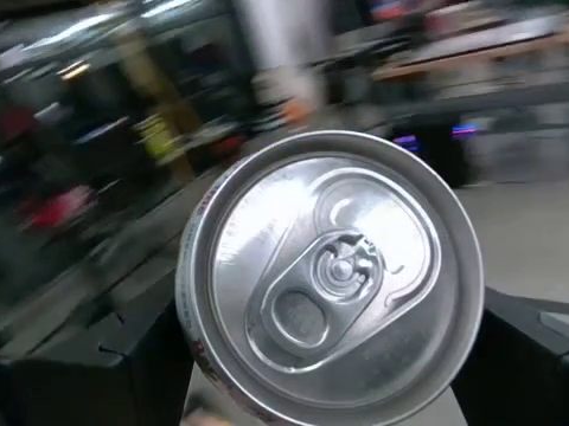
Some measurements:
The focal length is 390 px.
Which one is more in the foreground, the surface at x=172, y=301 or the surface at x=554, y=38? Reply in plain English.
Between the surface at x=554, y=38 and the surface at x=172, y=301, the nearer to the camera turns out to be the surface at x=172, y=301.

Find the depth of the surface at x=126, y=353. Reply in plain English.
The surface at x=126, y=353 has a depth from the camera of 63 millimetres.

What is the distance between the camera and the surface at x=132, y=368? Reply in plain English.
The distance from the camera to the surface at x=132, y=368 is 65 millimetres.

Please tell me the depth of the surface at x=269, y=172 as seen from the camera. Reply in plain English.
Looking through the camera, the surface at x=269, y=172 is about 87 millimetres away.

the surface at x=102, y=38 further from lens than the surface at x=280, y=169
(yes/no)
yes

